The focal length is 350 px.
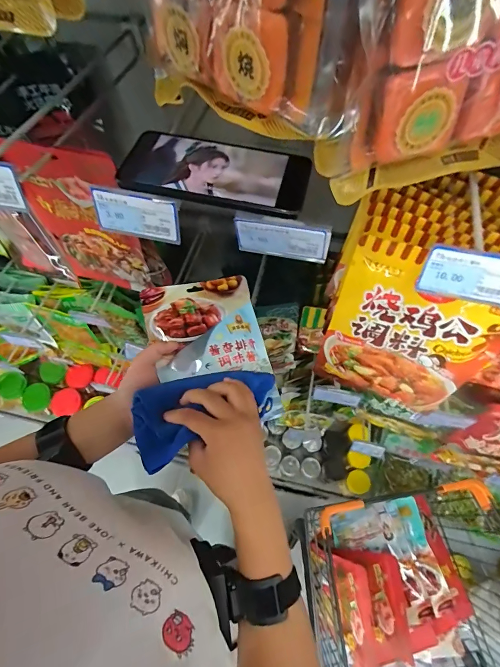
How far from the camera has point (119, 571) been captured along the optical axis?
22.9cm

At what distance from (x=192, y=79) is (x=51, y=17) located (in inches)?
3.94

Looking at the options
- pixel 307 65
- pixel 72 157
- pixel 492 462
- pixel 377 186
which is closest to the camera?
pixel 307 65

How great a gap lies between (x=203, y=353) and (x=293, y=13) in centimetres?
33.3

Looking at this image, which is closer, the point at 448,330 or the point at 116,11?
the point at 448,330

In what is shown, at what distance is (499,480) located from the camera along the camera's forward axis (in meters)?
0.861

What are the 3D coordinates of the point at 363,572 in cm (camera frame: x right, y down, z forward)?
(20.9, 43.9, 63.9)

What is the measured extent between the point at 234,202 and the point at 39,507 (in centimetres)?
27.9

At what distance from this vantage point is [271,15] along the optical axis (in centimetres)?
21.3

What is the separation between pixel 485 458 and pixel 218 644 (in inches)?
28.88

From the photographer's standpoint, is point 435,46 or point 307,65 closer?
point 435,46

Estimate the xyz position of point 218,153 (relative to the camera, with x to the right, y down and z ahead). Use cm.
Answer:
(-3.0, -16.9, 32.6)

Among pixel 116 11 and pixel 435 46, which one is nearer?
pixel 435 46

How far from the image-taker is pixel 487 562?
131.3 cm

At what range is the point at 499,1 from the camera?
0.196 m

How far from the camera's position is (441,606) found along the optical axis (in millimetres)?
675

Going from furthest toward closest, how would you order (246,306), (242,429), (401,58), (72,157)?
1. (246,306)
2. (72,157)
3. (242,429)
4. (401,58)

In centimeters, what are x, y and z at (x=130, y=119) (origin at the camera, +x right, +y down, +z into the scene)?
(-19.7, -35.2, 57.2)

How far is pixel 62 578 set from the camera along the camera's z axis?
0.211 metres

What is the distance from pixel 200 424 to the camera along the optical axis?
35.2 centimetres

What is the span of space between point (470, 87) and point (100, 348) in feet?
3.286

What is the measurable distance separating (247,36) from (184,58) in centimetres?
7.3

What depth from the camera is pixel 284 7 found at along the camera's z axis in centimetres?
20.6
